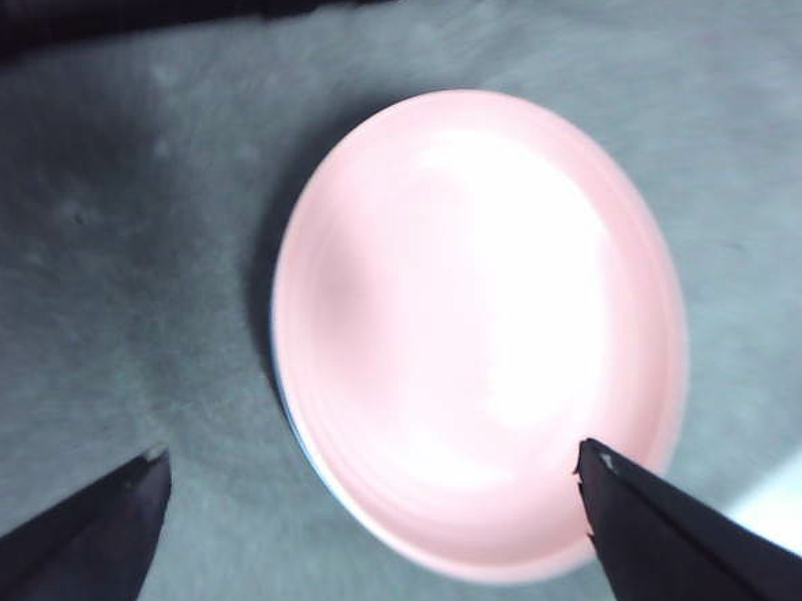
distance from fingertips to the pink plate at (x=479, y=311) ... 173 mm.
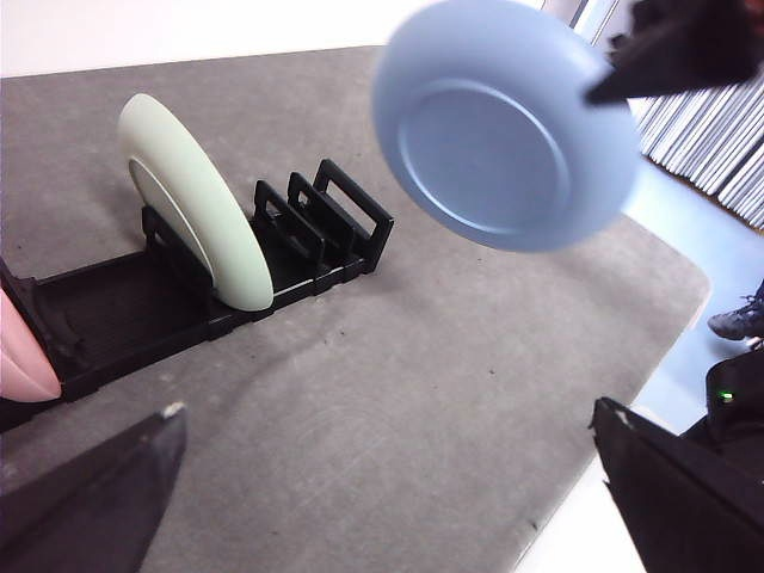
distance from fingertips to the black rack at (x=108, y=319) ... 432 mm.
